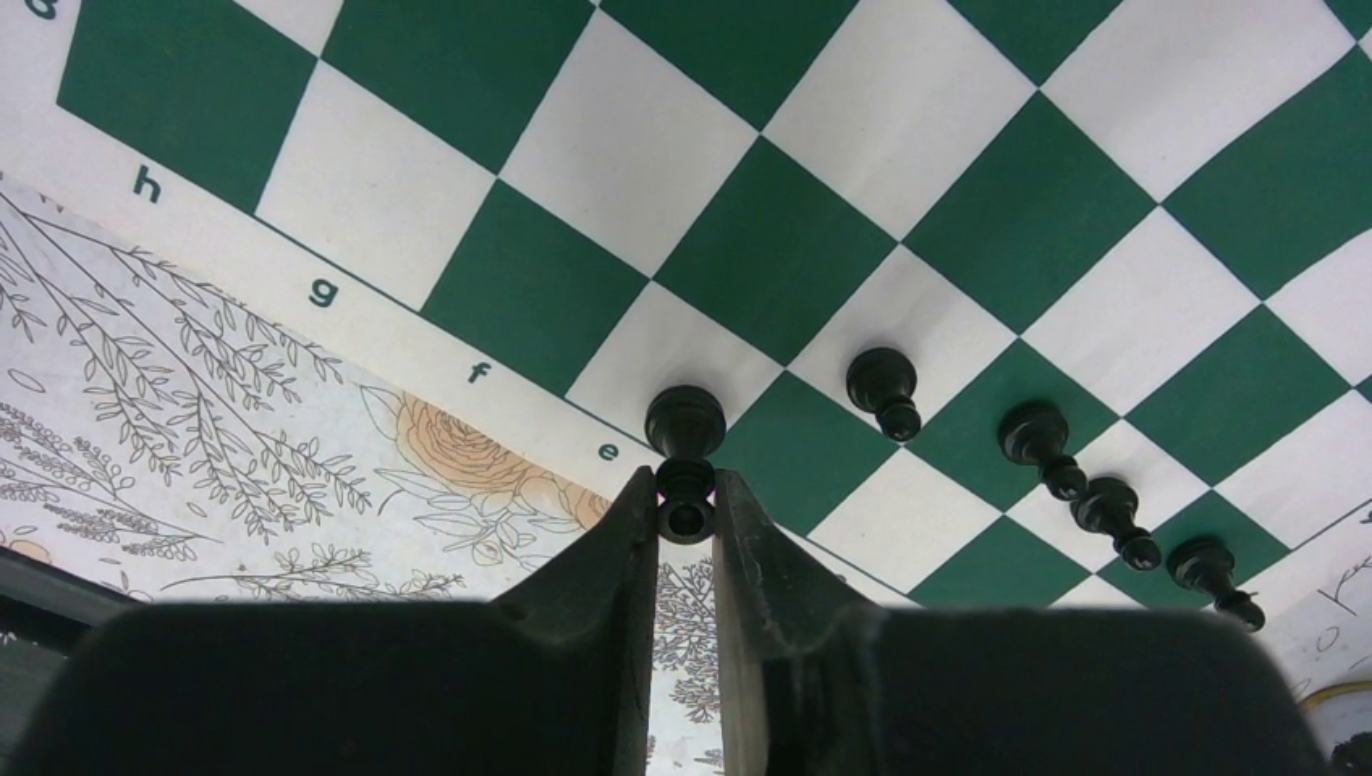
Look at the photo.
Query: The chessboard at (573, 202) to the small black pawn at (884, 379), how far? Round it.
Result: about 0.08 metres
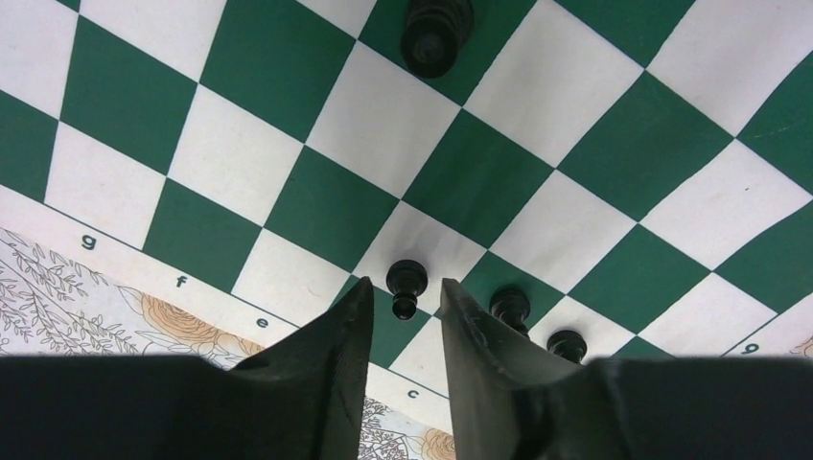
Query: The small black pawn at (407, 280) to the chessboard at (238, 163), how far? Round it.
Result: about 0.07 metres
